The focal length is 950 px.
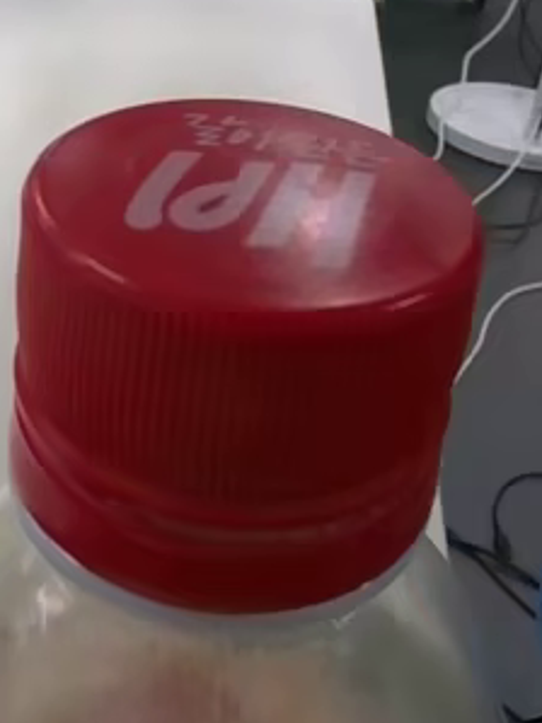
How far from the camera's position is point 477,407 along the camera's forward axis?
1.602 m

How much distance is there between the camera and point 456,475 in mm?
1469

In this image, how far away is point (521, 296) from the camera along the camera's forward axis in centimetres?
189.2

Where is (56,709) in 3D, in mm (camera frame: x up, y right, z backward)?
(-26, -16, -72)

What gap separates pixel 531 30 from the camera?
324.3cm

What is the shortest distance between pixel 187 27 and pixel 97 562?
717 millimetres

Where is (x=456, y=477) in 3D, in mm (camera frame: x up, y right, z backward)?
(-173, 275, -1464)

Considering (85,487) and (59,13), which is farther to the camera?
(59,13)

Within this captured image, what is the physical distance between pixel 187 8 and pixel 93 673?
0.760 metres

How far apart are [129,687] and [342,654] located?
0.62 inches

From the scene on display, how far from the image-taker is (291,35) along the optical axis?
2.412ft

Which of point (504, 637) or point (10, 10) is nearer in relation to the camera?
point (10, 10)

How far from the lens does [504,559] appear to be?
1347mm

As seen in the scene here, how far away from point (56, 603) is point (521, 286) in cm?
192.1

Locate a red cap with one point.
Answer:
[248,339]

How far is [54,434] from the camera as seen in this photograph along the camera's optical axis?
6.0 centimetres

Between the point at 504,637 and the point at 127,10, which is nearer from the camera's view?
the point at 127,10

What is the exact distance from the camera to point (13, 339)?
390 millimetres
